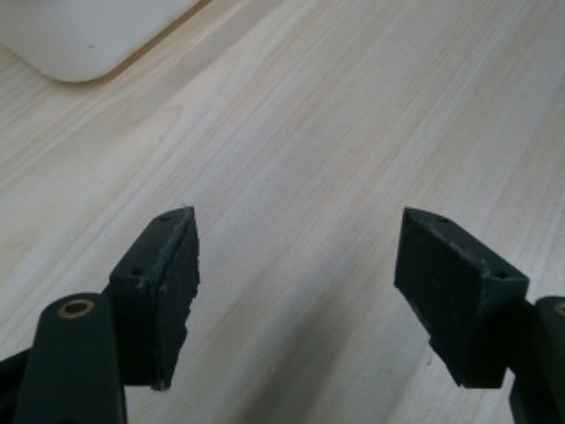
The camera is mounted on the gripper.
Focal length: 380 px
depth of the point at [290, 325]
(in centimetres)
Close to 12.7 cm.
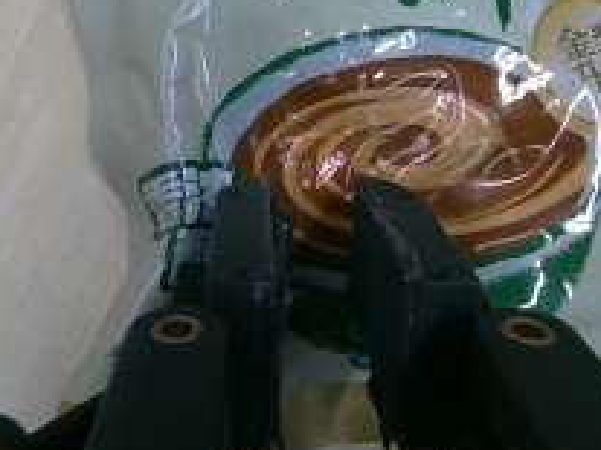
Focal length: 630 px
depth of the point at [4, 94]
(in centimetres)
Close to 12.1 cm.
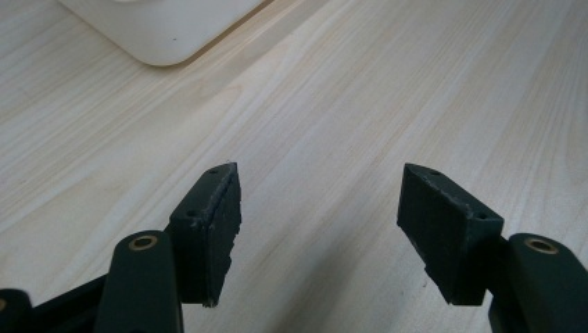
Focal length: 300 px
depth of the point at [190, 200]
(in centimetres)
Close to 7.6 cm.
